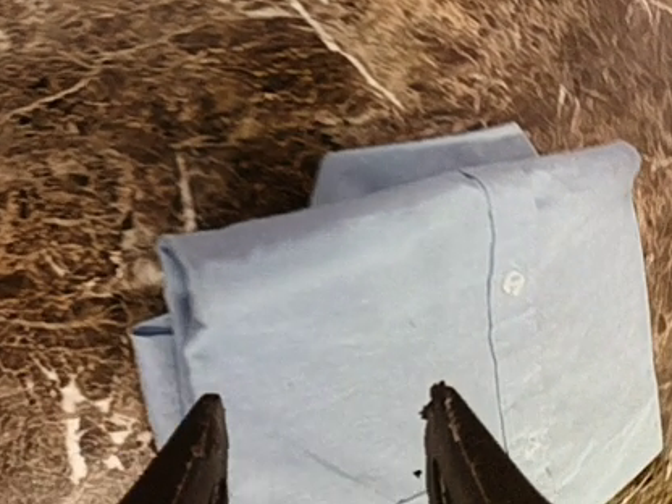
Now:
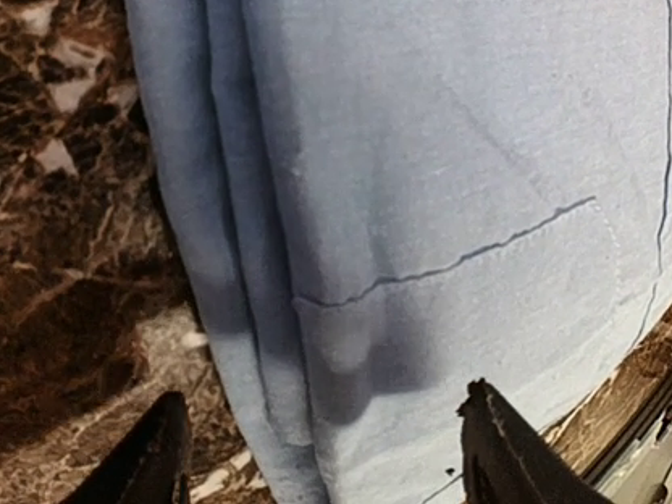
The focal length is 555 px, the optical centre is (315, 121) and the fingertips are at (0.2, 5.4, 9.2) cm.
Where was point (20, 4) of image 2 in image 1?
[95, 399]
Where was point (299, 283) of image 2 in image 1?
out of view
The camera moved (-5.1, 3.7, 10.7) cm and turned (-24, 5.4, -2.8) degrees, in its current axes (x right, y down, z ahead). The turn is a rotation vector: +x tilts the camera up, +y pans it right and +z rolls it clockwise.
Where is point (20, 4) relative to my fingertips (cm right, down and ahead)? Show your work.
In image 1: (95, 399)
Lens distortion: too large to triangulate
Estimated depth ≈ 7.7 cm
Right of the camera ≈ -4.6 cm
Down from the camera ≈ -1.8 cm
From the fingertips = (right, down, depth) − fingertips = (-4.6, -1.8, 7.7) − (0.2, 5.4, 9.2) = (-4.8, -7.2, -1.5) cm
Is that point where the fingertips would close? no
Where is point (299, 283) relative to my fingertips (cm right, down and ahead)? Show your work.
In image 1: out of view, so can't triangulate
Estimated depth ≈ 10.5 cm
Right of the camera = (x − centre x) × depth ÷ focal length = (299 − 315) × 10.5 ÷ 555 = -0.3 cm
Down from the camera = (y − centre y) × depth ÷ focal length = (283 − 121) × 10.5 ÷ 555 = 3.1 cm
From the fingertips = (right, down, depth) − fingertips = (-0.3, 3.1, 10.5) − (0.2, 5.4, 9.2) = (-0.5, -2.3, 1.3) cm
Is that point where the fingertips would close? no
